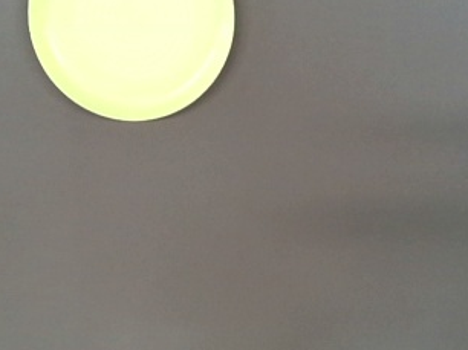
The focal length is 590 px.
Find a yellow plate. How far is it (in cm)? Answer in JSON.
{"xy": [130, 11], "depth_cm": 54.2}
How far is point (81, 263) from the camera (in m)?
0.616
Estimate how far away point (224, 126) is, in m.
0.575
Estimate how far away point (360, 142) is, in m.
0.578
